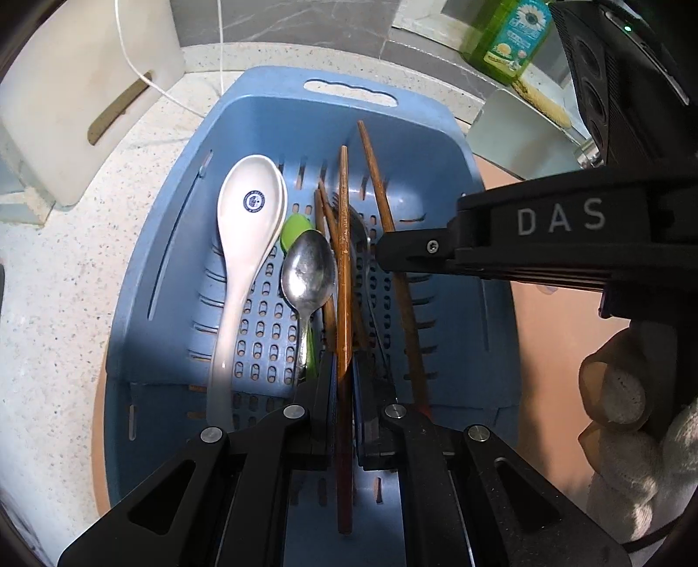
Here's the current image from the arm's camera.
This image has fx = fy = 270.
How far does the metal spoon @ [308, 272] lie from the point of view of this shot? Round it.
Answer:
About 16 centimetres from the camera.
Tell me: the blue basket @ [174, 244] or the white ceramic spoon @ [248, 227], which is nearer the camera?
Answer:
The blue basket sits closer.
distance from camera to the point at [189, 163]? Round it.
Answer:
Close to 11 centimetres.
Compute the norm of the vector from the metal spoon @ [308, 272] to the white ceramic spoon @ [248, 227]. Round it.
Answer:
Straight line: 5 centimetres.
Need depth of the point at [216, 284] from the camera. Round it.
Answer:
Roughly 16 centimetres from the viewpoint.
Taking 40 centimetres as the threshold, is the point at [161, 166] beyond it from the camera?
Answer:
no
